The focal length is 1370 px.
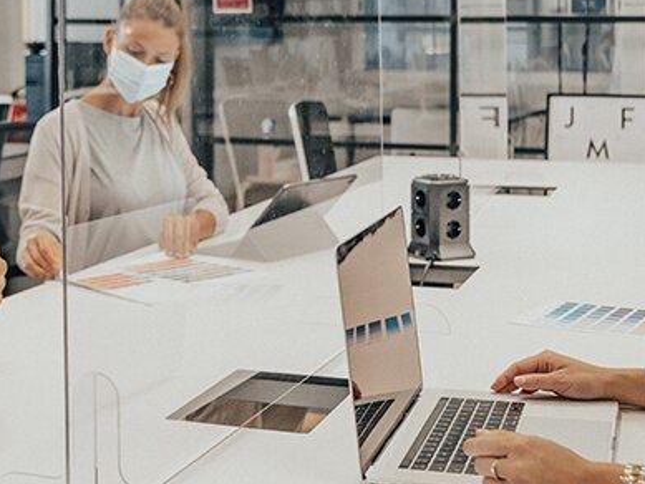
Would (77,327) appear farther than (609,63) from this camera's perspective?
No

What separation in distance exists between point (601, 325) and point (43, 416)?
100 cm

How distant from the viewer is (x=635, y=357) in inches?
81.7

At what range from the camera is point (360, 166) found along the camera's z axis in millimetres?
2210

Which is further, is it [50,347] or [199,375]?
[50,347]

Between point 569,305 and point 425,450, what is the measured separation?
0.95 metres

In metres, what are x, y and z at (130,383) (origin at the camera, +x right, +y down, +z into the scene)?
(-0.19, 0.14, 1.36)

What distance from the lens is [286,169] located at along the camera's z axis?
5.79 feet

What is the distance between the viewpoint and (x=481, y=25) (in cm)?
654

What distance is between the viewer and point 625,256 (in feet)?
9.85

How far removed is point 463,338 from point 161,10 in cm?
95

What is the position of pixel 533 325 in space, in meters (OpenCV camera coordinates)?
(0.34, 0.13, 2.27)

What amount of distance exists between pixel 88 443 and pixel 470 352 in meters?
0.90

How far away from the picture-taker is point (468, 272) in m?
2.77

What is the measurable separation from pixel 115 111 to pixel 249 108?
399 millimetres

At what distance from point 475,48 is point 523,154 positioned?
0.65 m

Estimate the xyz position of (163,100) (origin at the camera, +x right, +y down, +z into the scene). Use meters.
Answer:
(-0.17, -0.15, 1.41)

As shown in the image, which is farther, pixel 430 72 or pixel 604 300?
pixel 430 72

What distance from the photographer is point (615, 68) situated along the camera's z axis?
6.69m

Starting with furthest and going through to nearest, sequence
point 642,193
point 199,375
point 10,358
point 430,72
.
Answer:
1. point 430,72
2. point 642,193
3. point 10,358
4. point 199,375

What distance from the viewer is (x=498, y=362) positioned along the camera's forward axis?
2.03m

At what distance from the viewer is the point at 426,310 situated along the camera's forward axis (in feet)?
7.79

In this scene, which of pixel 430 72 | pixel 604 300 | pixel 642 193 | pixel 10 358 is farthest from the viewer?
pixel 430 72
